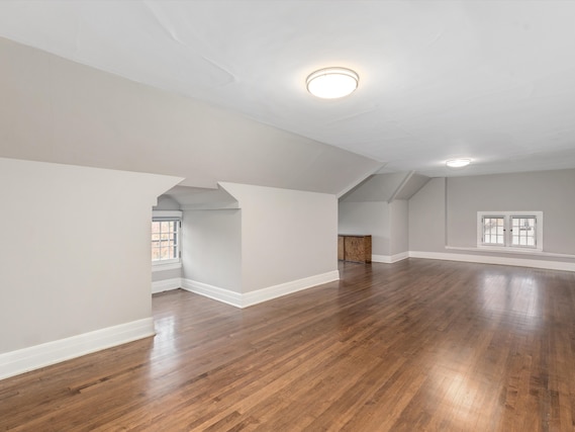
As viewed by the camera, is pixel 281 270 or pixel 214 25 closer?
pixel 214 25

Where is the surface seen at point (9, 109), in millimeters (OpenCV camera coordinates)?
(-2029, -775, 2277)

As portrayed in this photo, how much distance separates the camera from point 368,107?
2.97m

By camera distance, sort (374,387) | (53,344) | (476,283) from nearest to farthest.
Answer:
(374,387) < (53,344) < (476,283)

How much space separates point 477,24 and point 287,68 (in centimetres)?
116

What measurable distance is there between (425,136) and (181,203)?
4.08 m

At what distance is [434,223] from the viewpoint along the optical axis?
29.0 ft

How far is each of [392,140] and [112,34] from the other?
11.2 ft

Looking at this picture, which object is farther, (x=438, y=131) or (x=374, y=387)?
(x=438, y=131)

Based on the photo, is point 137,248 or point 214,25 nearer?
point 214,25

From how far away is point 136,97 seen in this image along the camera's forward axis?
2.60 meters

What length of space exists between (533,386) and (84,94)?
13.7 ft

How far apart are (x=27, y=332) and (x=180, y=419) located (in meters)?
1.74

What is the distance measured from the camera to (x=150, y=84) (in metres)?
2.50

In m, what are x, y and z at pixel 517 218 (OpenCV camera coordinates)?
(5.81, 0.05, 7.70)

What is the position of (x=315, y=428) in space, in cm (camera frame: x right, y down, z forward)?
(18, 134, 194)

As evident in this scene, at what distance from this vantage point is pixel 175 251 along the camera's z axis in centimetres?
563

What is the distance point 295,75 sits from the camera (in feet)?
7.54

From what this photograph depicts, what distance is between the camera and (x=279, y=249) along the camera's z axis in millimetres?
5053

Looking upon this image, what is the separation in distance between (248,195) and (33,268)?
2.56 meters

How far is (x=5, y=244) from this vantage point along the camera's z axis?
2625 mm

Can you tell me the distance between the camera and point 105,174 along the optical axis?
317 centimetres

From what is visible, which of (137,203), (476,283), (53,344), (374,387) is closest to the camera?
(374,387)
